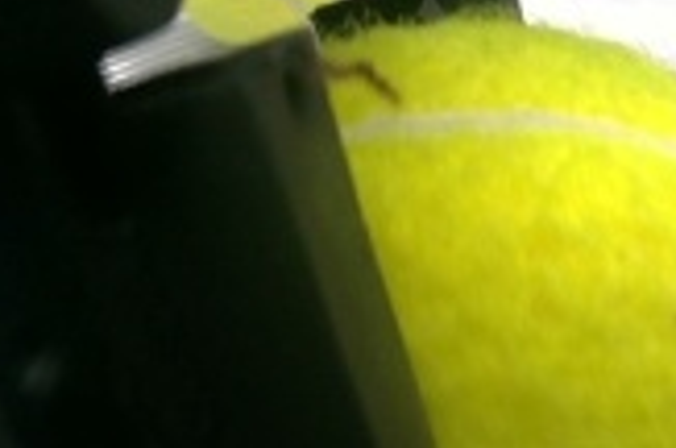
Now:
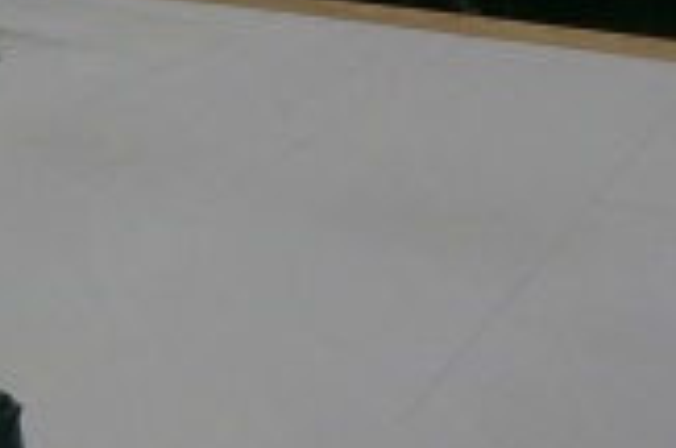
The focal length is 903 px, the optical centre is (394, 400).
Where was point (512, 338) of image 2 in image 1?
out of view
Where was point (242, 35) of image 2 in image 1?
out of view
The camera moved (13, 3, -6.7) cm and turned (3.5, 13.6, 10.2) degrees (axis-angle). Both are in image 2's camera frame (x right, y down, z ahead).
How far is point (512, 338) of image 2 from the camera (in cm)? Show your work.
In image 1: out of view, so can't triangulate
Depth by eye: about 24.5 cm
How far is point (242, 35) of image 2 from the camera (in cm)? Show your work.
In image 1: out of view, so can't triangulate
Depth by eye: about 46.8 cm
